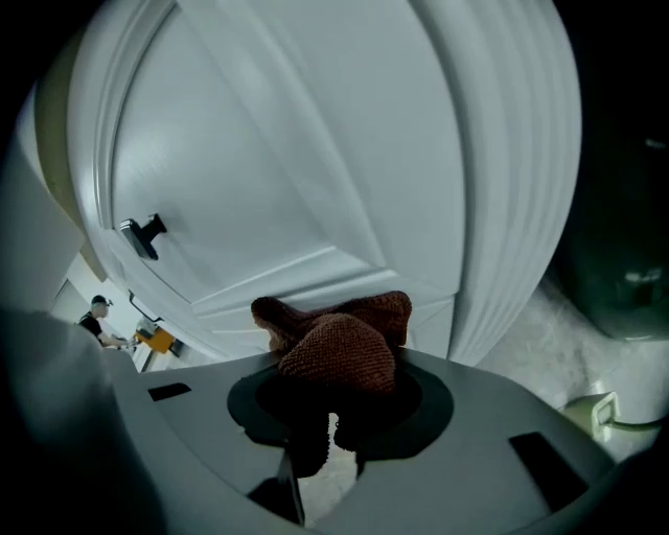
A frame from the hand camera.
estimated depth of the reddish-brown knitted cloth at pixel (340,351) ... 5.1 centimetres
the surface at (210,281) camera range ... 8.4 centimetres
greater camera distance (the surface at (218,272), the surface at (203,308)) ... The surface at (203,308)
